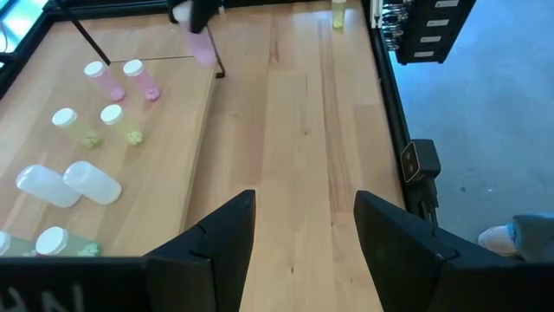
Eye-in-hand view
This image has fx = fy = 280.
**Question:** Relative to the camera, what is the 3D location of the pink bottle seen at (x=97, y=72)? Give three values in m along the axes x right, y up, z forward.
**Answer:** [-0.260, 0.123, 0.396]

